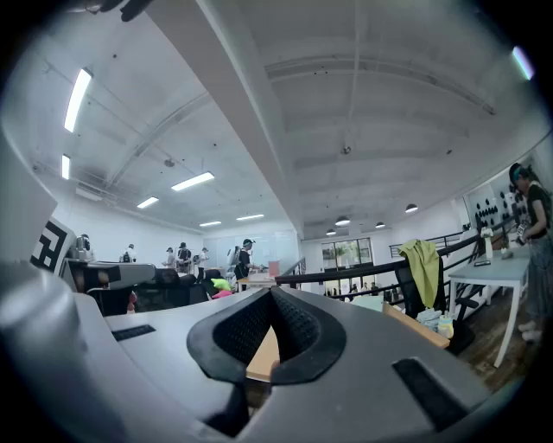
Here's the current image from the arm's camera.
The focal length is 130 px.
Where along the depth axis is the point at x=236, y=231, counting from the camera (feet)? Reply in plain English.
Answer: Estimated at 21.2 ft.
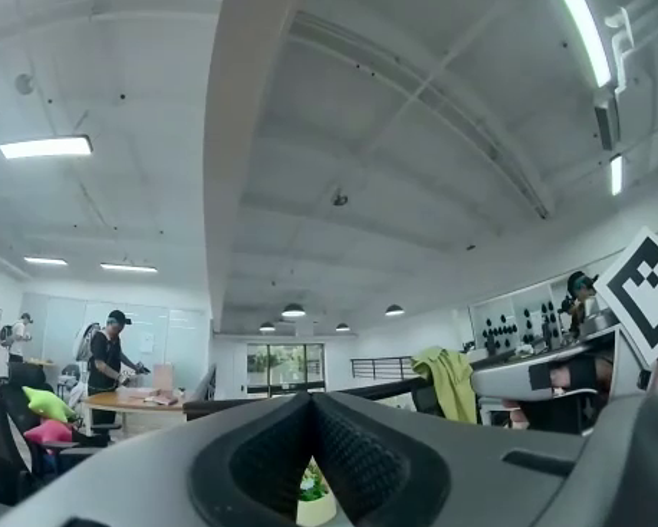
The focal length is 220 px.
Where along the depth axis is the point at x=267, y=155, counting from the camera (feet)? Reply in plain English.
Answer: Estimated at 8.7 ft.
